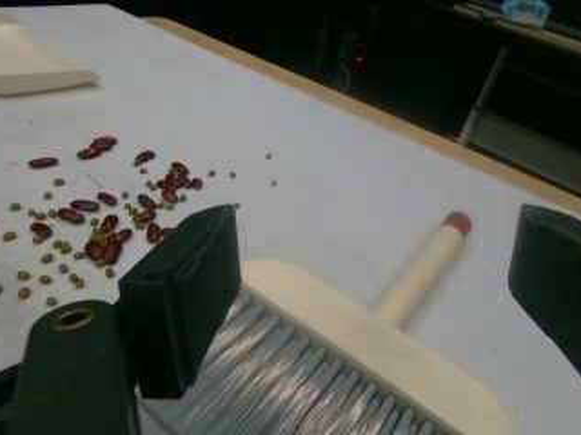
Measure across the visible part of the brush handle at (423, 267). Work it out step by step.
True size ≈ 2.2 cm
Edges: (413, 260), (439, 280)
Apparent size = sqrt((439 - 413)^2 + (280 - 260)^2) = 33 px
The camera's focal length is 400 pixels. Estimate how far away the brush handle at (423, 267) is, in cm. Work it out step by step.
Distance = focal length * true size / apparent size = 400 * 2.2 / 33 = 26.7 cm
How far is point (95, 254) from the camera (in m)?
0.219
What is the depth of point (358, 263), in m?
0.272
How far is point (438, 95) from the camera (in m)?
1.789
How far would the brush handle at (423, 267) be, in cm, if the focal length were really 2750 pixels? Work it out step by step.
Distance = focal length * true size / apparent size = 2750 * 2.2 / 33 = 183.3 cm
